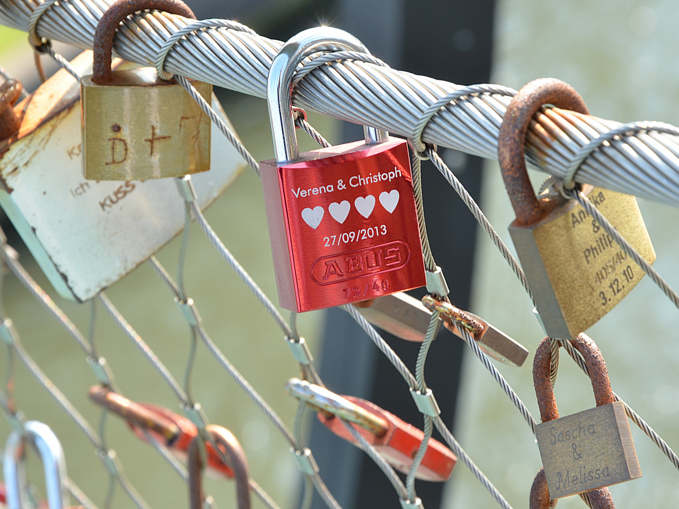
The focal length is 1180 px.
Grasp planning: width of the brass padlock seen at (x=566, y=228)?
33 millimeters.
Give an estimate of the overall length of the brass padlock seen at (x=566, y=228).
64 millimeters.
Longest visible extent of the padlock shackle seen at (x=518, y=140)?
37 millimeters.
depth from camera for the padlock shackle seen at (x=518, y=140)
296 millimeters.
